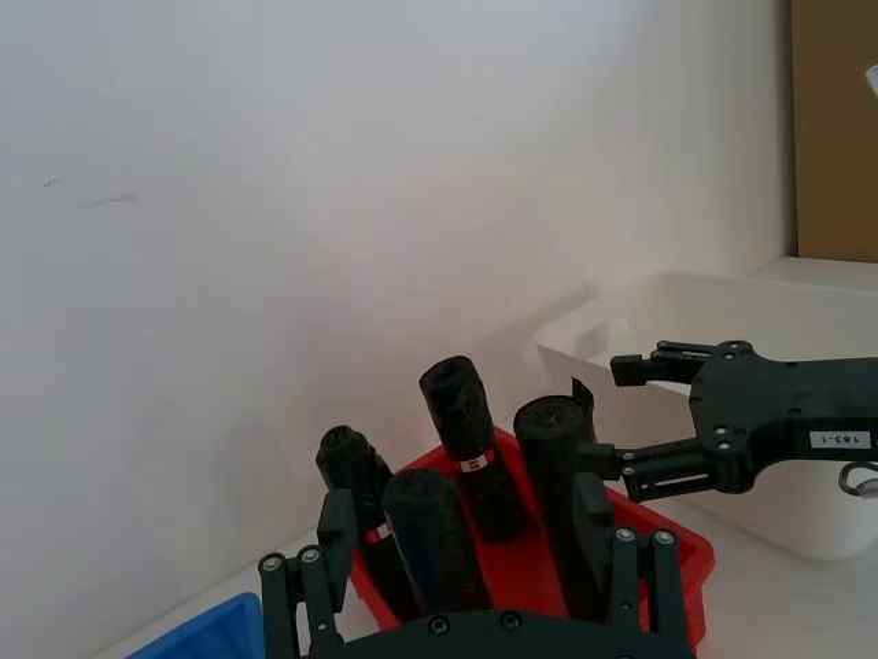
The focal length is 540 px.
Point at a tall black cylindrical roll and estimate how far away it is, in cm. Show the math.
Pixel: (453, 387)
Opposite edges: (451, 459), (497, 441)
Apparent span = √((497 − 451)² + (459 − 441)²) = 49 px
Actual span ≈ 3.8 cm
Depth = focal length × actual span / apparent span = 540 × 3.8 / 49 = 41.9 cm
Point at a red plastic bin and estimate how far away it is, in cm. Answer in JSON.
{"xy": [535, 593], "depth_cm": 39.6}
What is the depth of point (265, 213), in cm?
46.4
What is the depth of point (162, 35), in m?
0.405
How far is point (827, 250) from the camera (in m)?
0.767
